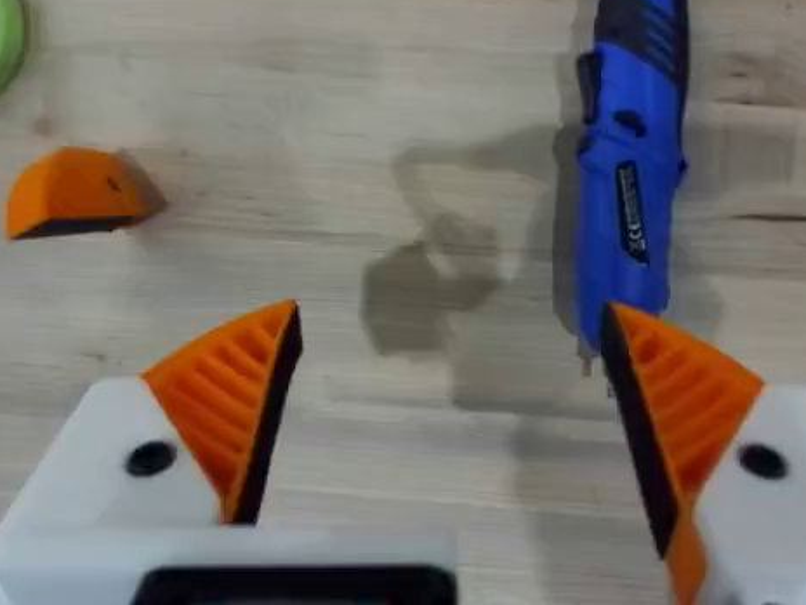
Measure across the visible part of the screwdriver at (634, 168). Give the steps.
Real span ~ 5.5 cm
Edge pixels: (573, 166), (684, 170)
Span in the image = sqrt((684 - 573)**2 + (170 - 166)**2) = 111 px
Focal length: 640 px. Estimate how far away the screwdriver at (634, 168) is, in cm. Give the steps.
Depth = focal length * real span / span in the image = 640 * 5.5 / 111 = 31.7 cm
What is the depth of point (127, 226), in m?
0.355
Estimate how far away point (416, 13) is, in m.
0.336
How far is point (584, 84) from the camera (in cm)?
32.0
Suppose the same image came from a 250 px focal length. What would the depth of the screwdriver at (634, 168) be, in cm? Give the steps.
Depth = focal length * real span / span in the image = 250 * 5.5 / 111 = 12.4 cm
